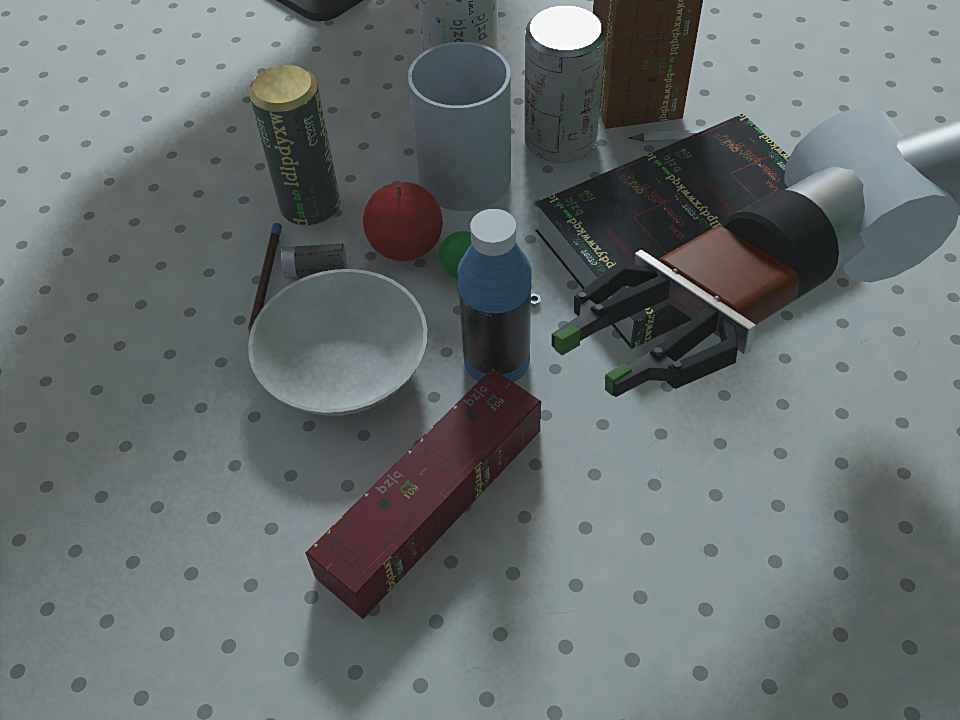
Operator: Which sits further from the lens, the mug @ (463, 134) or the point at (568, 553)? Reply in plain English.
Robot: Between the point at (568, 553) and the mug @ (463, 134), the one lying at greater depth is the mug @ (463, 134).
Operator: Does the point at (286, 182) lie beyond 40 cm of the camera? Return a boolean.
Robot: True
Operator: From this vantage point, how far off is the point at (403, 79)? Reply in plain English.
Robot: From the lens, the point at (403, 79) is about 98.3 cm away.
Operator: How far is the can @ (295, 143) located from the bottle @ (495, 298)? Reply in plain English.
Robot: distance from the can @ (295, 143) to the bottle @ (495, 298) is roughly 22.8 cm
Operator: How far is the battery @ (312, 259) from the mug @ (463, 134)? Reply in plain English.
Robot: In the real scene, the battery @ (312, 259) and the mug @ (463, 134) are separated by 15.8 cm, point to point.
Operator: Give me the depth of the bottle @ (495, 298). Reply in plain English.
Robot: By my estimate, the bottle @ (495, 298) is 68.4 cm from the camera.
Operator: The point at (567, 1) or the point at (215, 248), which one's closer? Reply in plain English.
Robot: Measured from the camera, the closer of the point at (215, 248) and the point at (567, 1) is the point at (215, 248).
